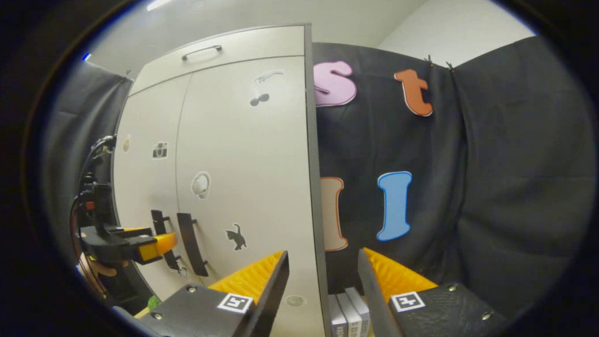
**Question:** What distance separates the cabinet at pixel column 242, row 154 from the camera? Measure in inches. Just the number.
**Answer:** 11.7

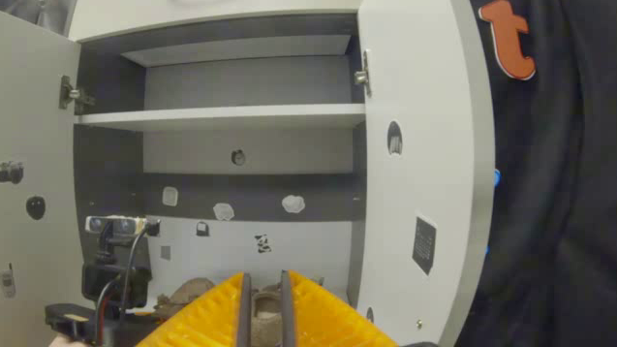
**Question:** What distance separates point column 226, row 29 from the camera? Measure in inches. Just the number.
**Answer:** 16.4

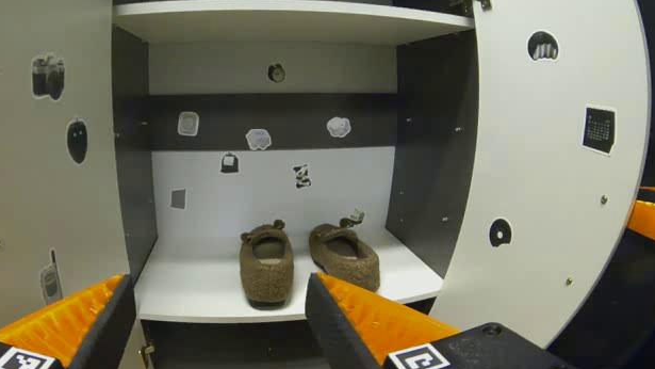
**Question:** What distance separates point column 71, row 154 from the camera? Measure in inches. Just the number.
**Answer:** 8.2

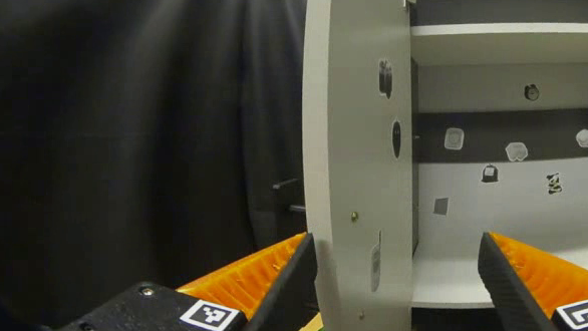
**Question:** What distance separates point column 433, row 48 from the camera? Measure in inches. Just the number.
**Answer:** 17.0

